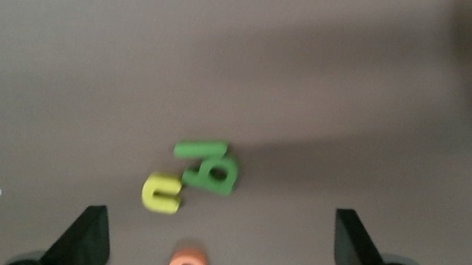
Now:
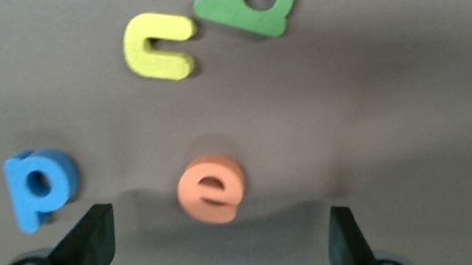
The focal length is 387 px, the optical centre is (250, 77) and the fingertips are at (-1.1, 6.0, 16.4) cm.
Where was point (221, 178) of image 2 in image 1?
[192, 264]
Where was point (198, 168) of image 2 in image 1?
[179, 259]
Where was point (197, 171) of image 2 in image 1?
[179, 260]
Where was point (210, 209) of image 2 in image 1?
out of view
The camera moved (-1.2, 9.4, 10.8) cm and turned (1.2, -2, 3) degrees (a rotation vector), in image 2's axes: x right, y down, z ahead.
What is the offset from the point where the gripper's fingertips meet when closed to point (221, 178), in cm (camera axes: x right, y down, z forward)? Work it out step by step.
Match in image 1: (192, 264)
Lens distortion: small
Corrected for the turn = (192, 264) rotated by (-1.2, 2, -3) degrees = (215, 276)
Shift in y = 276 - 178 = 98 px
Pixels from centre = 276 - 77 = 199 px
Depth = (focal length * move down - pixels from centre * move ahead) / shift = (387 * 9.4 - 199 * 10.8) / 98 = (3637.8 - 2149.2) / 98 = 1488.6 / 98 = 15.2 cm
Right of the camera = (x - centre x) * depth / focal length = (221 - 250) * 15.2 / 387 = -1.1 cm
Down from the camera = (y - centre y) * depth / focal length = (178 - 77) * 15.2 / 387 = 4.0 cm
Offset = (right, down, depth) - fingertips = (-1.1, 4.0, 15.2) - (-1.1, 6.0, 16.4) = (0.0, -2.0, -1.2) cm
Would the fingertips close on that exact spot? no
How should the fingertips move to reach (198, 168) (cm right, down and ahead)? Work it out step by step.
Match in image 1: (179, 259)
Lens distortion: small
Corrected for the turn = (179, 259) rotated by (-1.2, 2, -3) degrees = (202, 271)
Shift in y = 271 - 168 = 103 px
Pixels from centre = 271 - 77 = 194 px
Depth = (focal length * move down - pixels from centre * move ahead) / shift = (387 * 9.4 - 194 * 10.8) / 103 = (3637.8 - 2095.2) / 103 = 1542.6 / 103 = 15.0 cm
Right of the camera = (x - centre x) * depth / focal length = (198 - 250) * 15.0 / 387 = -2.0 cm
Down from the camera = (y - centre y) * depth / focal length = (168 - 77) * 15.0 / 387 = 3.5 cm
Offset = (right, down, depth) - fingertips = (-2.0, 3.5, 15.0) - (-1.1, 6.0, 16.4) = (-0.9, -2.5, -1.4) cm
Would the fingertips close on that exact spot? no
